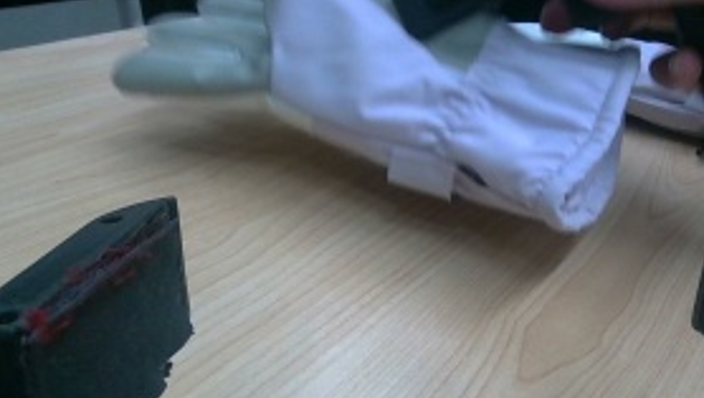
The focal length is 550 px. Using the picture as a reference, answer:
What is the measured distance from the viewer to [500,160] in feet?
0.67

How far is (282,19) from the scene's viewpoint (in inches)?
9.92

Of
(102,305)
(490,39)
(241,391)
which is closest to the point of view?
(102,305)

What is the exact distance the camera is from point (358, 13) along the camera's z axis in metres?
0.24

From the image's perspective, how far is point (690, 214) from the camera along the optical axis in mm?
249

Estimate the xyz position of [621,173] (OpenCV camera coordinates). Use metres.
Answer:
(0.145, -0.014, 0.284)

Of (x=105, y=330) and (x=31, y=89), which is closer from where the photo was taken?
(x=105, y=330)

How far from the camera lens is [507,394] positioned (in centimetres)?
16.0

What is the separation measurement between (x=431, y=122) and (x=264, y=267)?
0.284 ft

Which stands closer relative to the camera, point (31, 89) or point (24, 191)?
point (24, 191)

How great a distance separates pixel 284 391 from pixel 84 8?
2.932 ft

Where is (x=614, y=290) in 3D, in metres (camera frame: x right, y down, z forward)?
(0.100, 0.035, 0.202)

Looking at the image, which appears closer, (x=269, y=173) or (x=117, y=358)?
(x=117, y=358)

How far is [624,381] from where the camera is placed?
0.538ft

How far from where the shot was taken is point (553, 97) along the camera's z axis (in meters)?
0.21

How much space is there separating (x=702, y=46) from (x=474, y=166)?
100 millimetres

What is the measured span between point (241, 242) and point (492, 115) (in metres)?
0.11

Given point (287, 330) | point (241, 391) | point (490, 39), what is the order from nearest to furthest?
point (241, 391)
point (287, 330)
point (490, 39)

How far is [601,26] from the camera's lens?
22.1 cm

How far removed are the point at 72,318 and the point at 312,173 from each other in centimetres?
21.6

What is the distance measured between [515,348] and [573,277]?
50mm

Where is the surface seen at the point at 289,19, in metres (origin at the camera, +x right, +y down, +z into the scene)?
(-0.027, -0.081, 0.250)

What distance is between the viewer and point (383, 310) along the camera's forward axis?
0.19 m
